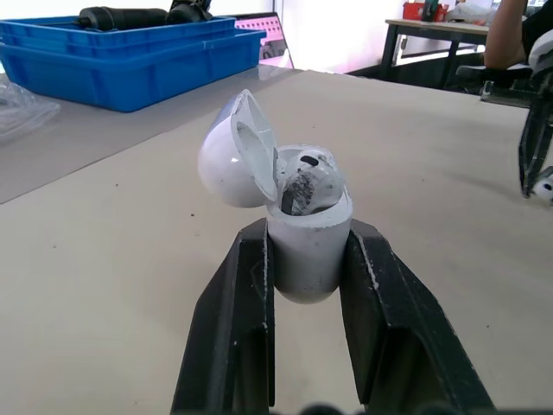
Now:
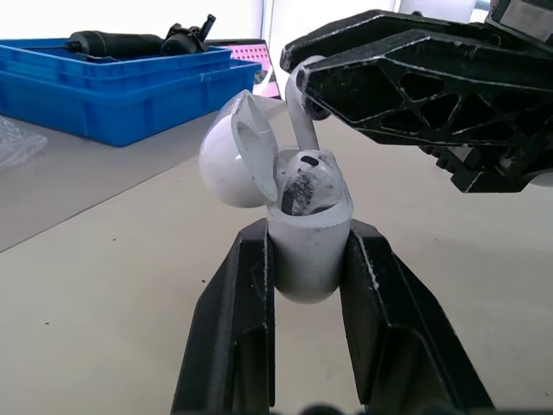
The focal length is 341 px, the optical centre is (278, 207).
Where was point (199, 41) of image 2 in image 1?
[201, 10]
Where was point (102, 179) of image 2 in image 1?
[109, 139]
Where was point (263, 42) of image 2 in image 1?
[275, 15]
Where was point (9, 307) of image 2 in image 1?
[23, 234]
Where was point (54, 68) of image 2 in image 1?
[63, 40]
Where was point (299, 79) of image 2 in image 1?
moved
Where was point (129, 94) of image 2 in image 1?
[132, 61]
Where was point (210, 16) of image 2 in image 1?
out of view
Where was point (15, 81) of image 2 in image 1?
[30, 56]
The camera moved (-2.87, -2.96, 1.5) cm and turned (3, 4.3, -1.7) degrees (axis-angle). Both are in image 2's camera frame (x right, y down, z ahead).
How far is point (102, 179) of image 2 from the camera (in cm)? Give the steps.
Same point in image 1: (109, 139)
Lens distortion: small
Without the rotation = (109, 139) rotated by (-3, -4.3, 1.7) degrees = (80, 149)
Disparity in y = 149 − 179 = -30 px
Pixels from centre = 149 − 207 = -58 px
Depth = (focal length × move down − pixels from centre × move ahead) ÷ disparity = (341 × (-2.96) − (-58) × 1.5) ÷ (-30) = (-1009.36 − (-87)) ÷ (-30) = -922.36 ÷ (-30) = 30.7 cm
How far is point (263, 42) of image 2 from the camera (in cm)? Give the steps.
Same point in image 1: (275, 15)
Lens distortion: small
Without the rotation = (275, 15) rotated by (-3, -4.3, 1.7) degrees = (255, 37)
Disparity in x = 255 − 263 = -8 px, too small to triangulate
Depth ≈ 117.4 cm
